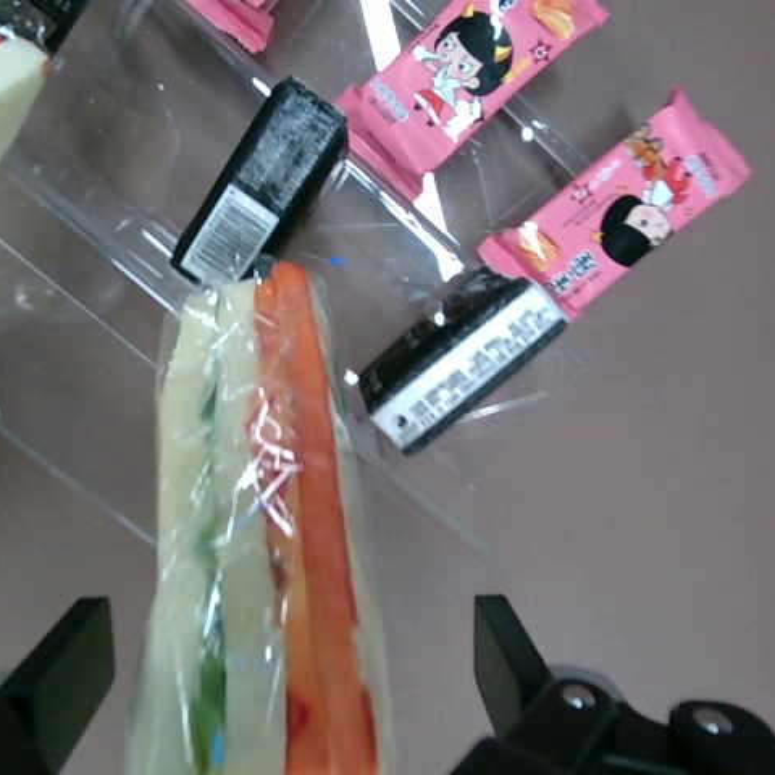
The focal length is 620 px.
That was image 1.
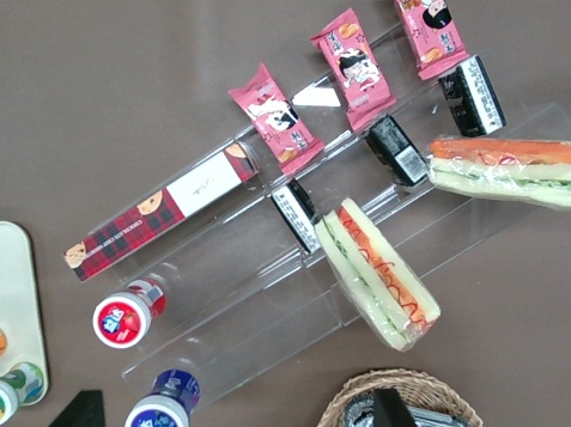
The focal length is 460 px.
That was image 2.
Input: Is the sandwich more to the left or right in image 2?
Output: Right
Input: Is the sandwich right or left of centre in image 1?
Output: Left
